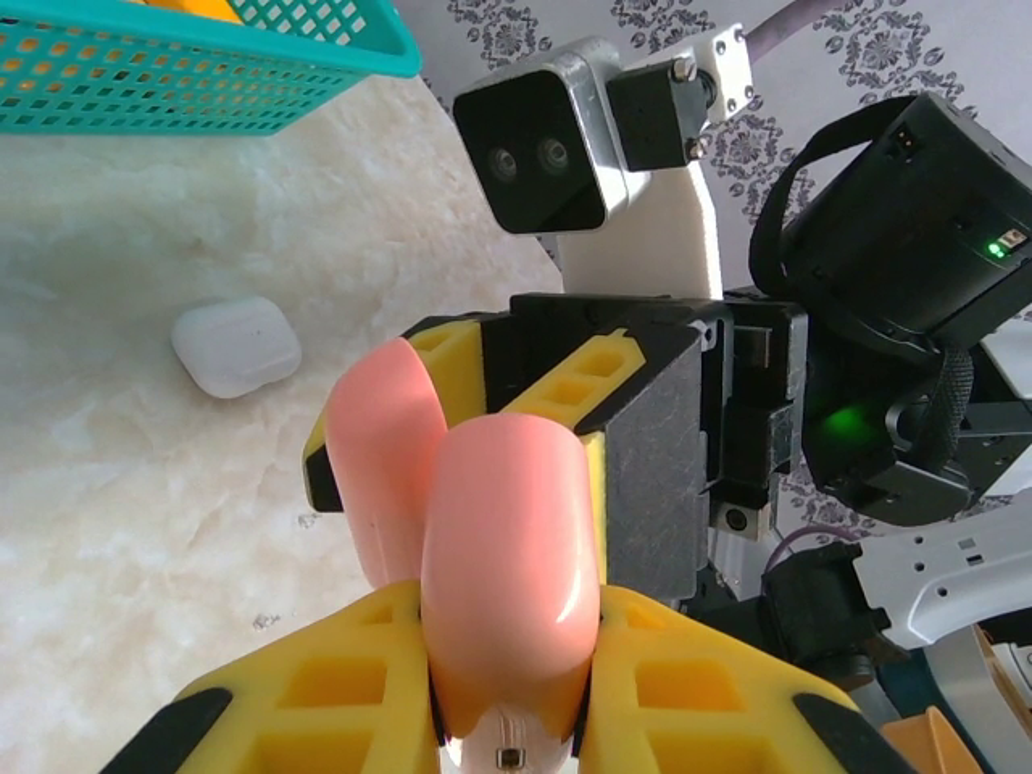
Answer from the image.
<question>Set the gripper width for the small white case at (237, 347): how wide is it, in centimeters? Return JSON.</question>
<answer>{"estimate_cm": 5.5}</answer>
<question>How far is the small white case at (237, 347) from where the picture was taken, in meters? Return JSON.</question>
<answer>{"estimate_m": 0.292}</answer>
